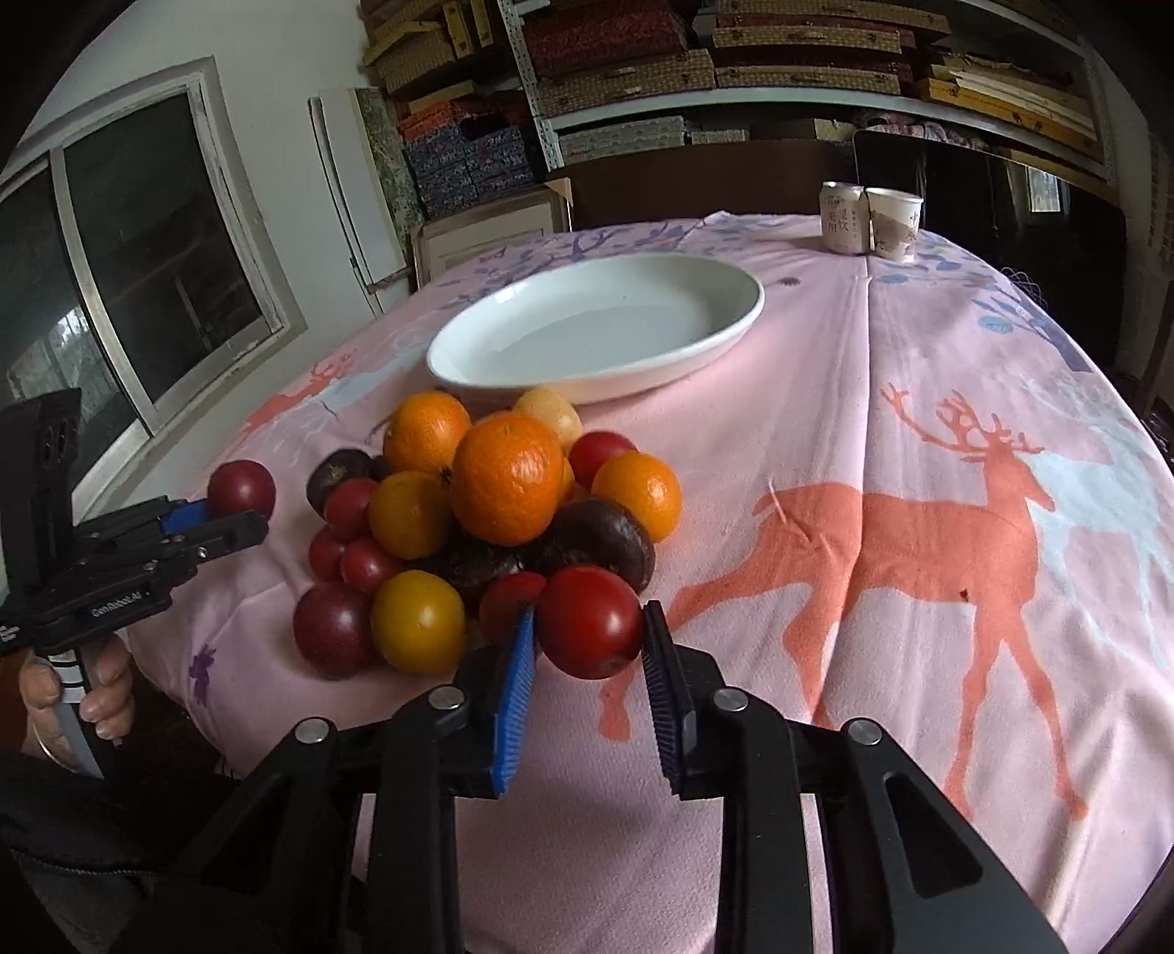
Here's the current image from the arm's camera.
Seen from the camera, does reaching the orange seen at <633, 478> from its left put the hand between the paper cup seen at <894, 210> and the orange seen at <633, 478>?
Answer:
No.
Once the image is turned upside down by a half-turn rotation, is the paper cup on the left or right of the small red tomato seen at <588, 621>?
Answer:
Left.
